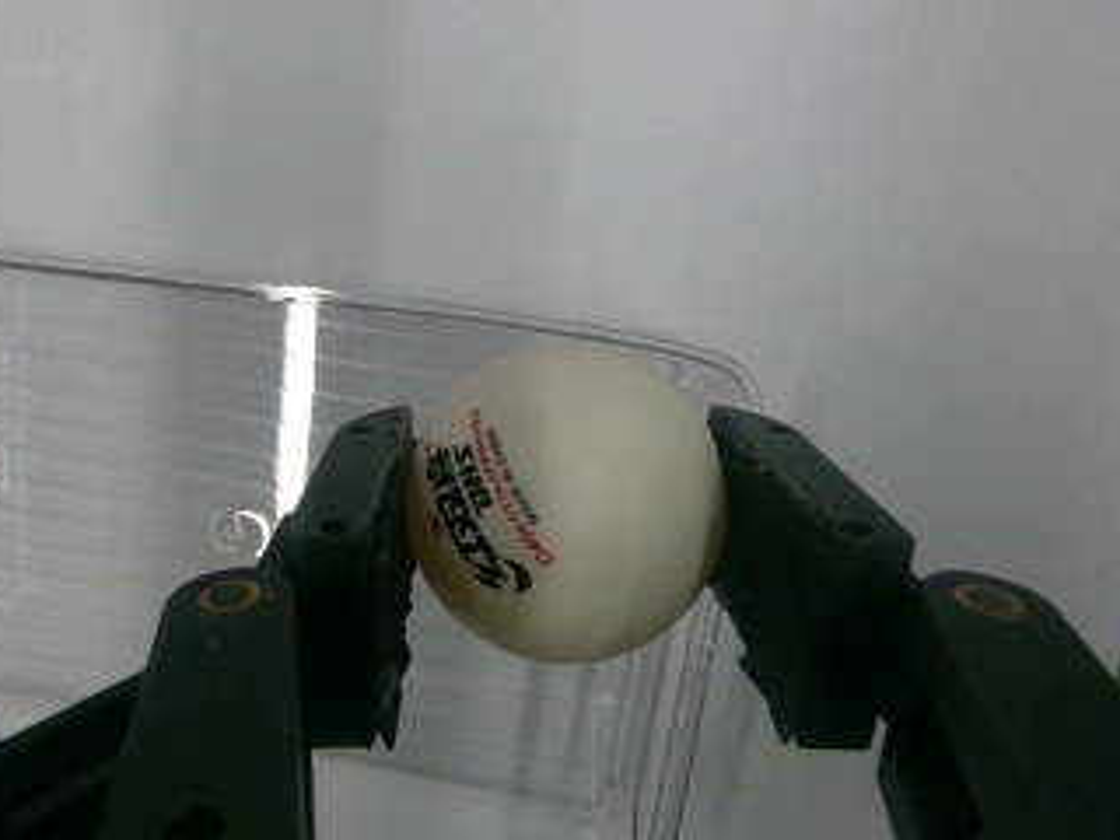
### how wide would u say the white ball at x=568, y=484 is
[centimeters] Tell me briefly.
About 3.5 cm across.

